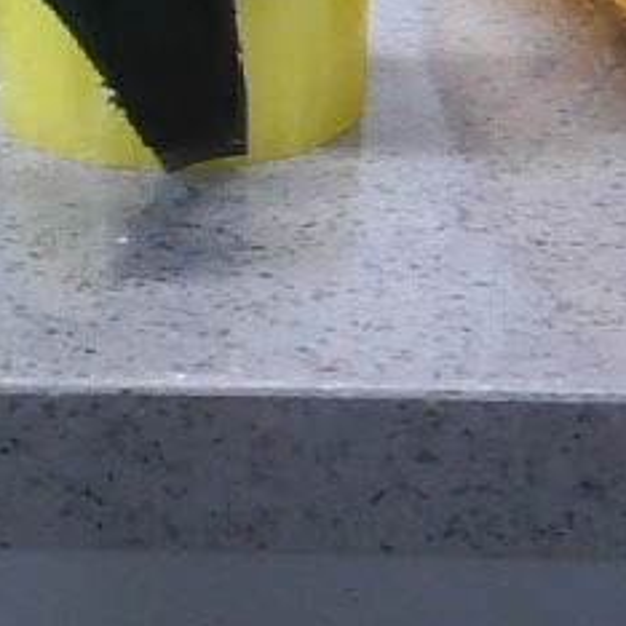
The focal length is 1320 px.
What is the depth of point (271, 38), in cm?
33.2
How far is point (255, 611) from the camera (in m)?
0.29
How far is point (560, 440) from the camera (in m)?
0.25
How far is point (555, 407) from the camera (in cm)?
24.9
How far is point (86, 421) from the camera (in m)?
0.25
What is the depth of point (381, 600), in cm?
29.2
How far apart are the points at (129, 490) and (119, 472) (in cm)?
0.5
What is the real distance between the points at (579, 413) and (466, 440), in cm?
2.2
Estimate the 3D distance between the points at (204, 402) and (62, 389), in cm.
2.7
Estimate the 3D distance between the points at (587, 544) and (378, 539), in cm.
4.1
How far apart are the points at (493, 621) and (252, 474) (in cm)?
7.9
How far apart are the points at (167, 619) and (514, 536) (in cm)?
8.3
